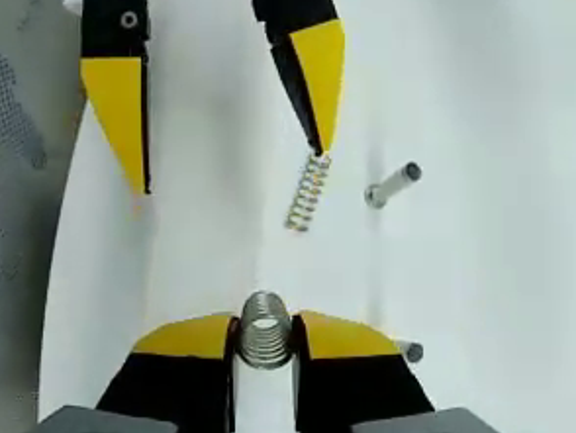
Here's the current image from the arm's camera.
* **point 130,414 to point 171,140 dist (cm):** 22.0
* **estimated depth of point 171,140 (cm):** 26.3
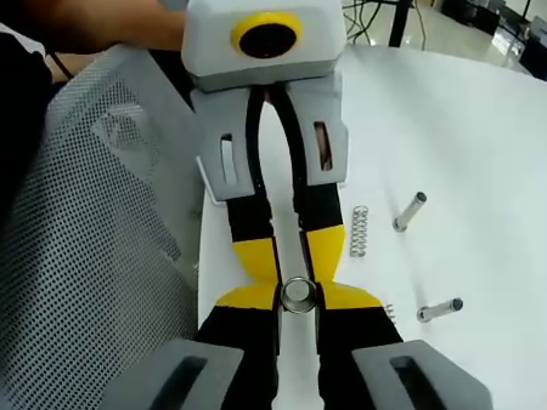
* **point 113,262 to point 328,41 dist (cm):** 21.7
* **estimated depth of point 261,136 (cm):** 32.7
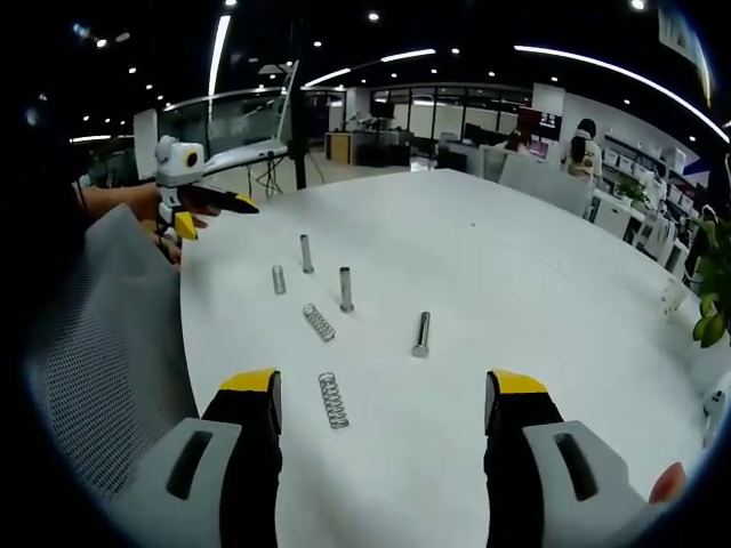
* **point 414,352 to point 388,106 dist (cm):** 587.8
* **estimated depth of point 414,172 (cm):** 101.9
